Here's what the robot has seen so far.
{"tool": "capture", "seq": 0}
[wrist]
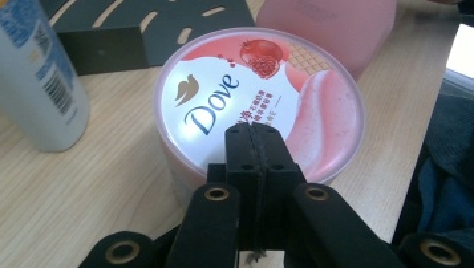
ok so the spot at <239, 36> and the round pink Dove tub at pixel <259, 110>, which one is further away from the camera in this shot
The spot at <239, 36> is further.
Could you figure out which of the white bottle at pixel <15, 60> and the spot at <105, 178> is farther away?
That would be the spot at <105, 178>.
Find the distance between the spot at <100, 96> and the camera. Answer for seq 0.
213 mm.
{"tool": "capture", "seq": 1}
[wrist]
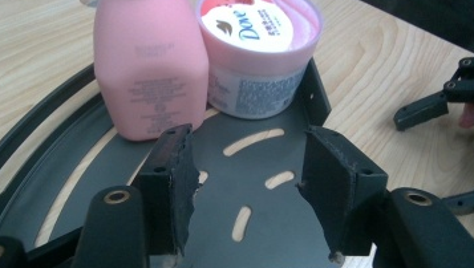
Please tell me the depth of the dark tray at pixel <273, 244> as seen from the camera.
It's roughly 186 mm from the lens.
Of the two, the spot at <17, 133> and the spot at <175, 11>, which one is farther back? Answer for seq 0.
It would be the spot at <175, 11>.
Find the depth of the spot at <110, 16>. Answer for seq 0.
The depth is 265 mm.
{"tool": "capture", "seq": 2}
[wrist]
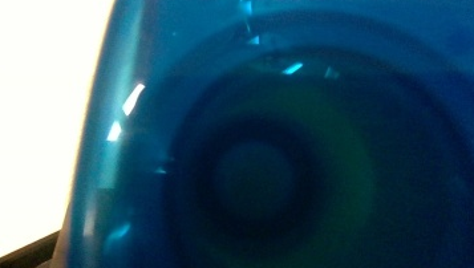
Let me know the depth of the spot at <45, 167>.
About 182 mm.
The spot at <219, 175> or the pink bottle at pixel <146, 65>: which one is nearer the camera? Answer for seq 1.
The pink bottle at pixel <146, 65>, I think.
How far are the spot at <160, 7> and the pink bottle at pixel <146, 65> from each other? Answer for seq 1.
I'd say 32 mm.
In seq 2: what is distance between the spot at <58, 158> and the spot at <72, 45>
Roughly 78 mm in a straight line.
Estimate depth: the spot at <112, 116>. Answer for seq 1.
That's 193 mm.
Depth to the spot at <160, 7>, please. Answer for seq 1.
Somewhere near 148 mm.
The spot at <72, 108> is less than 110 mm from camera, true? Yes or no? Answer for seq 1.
no
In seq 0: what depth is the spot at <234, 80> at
I'd say 125 mm.
